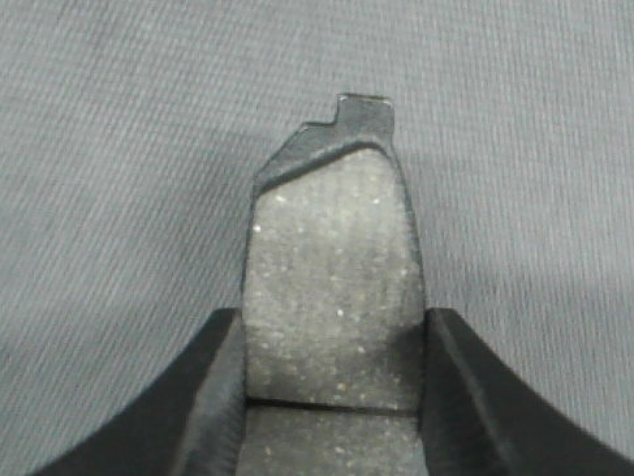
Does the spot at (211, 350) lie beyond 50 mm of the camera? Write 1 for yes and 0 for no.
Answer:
1
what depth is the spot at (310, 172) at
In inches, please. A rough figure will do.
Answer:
4 in
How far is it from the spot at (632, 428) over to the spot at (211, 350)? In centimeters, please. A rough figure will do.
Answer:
13 cm
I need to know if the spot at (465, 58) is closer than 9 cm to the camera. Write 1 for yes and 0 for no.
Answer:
0
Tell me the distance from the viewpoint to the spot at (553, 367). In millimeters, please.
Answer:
166 mm
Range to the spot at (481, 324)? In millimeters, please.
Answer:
166 mm
